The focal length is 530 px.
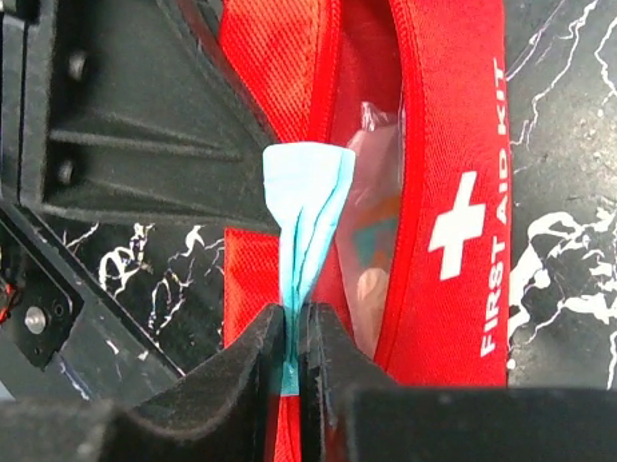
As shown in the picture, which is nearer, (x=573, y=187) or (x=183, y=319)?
(x=573, y=187)

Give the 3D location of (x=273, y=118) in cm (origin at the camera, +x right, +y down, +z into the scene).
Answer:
(-1.0, -3.1, 14.7)

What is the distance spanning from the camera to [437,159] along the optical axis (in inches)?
6.10

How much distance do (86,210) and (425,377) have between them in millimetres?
118

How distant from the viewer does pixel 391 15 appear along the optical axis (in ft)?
0.502

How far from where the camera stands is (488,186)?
0.589 ft

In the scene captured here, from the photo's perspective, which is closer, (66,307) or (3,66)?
(3,66)

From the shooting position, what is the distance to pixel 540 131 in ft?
0.774

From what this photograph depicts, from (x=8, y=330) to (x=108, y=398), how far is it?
106 mm

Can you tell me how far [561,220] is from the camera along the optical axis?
233mm

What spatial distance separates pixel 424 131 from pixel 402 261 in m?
0.038

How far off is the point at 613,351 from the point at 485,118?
0.423 ft

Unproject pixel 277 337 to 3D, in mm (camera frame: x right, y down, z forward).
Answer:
(-7, 25, 124)

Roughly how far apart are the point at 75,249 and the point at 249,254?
25.4 centimetres

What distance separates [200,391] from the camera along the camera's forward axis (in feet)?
0.263

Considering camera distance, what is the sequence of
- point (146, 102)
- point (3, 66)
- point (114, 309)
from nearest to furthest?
1. point (3, 66)
2. point (146, 102)
3. point (114, 309)

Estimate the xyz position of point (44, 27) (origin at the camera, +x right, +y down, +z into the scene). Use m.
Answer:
(-0.055, -0.042, 0.112)

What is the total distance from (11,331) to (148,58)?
0.353 metres

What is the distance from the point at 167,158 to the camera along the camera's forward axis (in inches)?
5.76

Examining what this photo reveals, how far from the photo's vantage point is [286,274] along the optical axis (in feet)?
0.461

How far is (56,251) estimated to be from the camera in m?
0.382

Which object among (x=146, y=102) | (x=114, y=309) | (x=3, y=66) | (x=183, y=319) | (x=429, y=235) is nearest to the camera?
(x=3, y=66)

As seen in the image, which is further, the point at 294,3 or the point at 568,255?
the point at 568,255
